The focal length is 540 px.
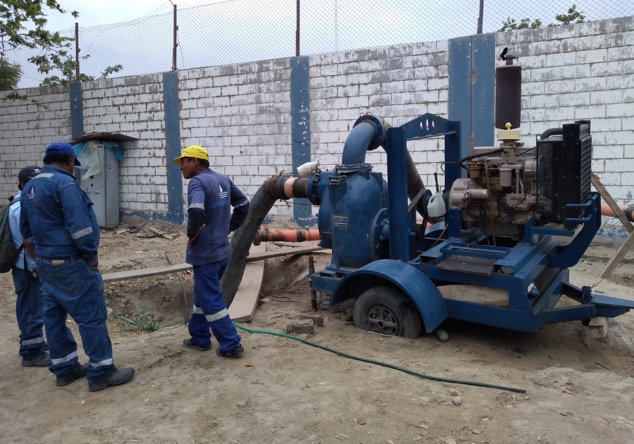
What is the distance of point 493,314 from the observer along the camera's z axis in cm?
436

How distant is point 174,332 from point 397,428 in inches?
102

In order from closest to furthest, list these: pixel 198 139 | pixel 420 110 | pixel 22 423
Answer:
1. pixel 22 423
2. pixel 420 110
3. pixel 198 139

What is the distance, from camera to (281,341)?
460 cm

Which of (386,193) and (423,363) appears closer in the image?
(423,363)

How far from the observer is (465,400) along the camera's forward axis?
11.3 feet

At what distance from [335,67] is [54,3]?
5.68 m

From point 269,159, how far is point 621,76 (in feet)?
19.7

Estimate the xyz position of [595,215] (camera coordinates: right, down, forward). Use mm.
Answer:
(2435, -59, 4691)

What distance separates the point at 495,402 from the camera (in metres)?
3.43

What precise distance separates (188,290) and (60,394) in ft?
12.2

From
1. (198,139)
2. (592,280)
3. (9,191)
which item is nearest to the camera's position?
(592,280)

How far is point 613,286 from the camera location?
664 centimetres

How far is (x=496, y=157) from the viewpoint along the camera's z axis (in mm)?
4746

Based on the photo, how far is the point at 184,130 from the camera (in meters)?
11.2

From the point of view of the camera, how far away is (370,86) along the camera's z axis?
9297 millimetres

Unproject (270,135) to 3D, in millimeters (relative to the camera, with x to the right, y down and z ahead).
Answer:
(-896, -1674, 10312)

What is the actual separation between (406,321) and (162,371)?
205cm

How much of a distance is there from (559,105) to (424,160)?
220cm

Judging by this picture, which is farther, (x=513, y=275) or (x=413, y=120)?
(x=413, y=120)

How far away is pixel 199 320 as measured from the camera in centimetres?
438

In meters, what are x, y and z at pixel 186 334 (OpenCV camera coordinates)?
(-1.20, 1.03, 4.91)

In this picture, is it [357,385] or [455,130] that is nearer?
[357,385]
